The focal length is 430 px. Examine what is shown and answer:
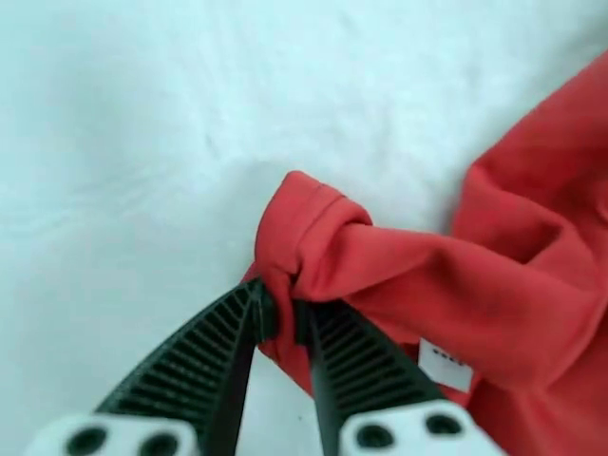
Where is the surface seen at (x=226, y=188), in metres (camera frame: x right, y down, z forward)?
(-0.028, -0.014, 0.157)

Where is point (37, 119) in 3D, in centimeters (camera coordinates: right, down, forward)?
(-10.7, -4.3, 17.3)

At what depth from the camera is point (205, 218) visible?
16.0cm

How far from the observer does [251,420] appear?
165mm

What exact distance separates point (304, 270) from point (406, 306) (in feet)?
0.111

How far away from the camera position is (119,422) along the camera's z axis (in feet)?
0.241

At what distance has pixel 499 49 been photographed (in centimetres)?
13.0

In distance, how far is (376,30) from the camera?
138mm

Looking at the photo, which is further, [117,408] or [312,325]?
[312,325]

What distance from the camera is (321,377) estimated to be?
9.4 centimetres

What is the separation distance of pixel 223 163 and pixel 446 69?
0.265ft

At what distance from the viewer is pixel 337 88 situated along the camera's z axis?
14.3 centimetres

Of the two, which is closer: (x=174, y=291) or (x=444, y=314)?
(x=444, y=314)

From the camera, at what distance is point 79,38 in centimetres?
16.5

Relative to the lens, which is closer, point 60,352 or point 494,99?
point 494,99

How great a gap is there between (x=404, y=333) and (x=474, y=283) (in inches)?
1.11

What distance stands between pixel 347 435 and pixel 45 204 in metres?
0.161

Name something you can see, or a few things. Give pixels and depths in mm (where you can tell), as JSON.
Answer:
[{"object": "red shirt", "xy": [400, 276]}, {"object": "small white label", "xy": [446, 361], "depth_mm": 132}]
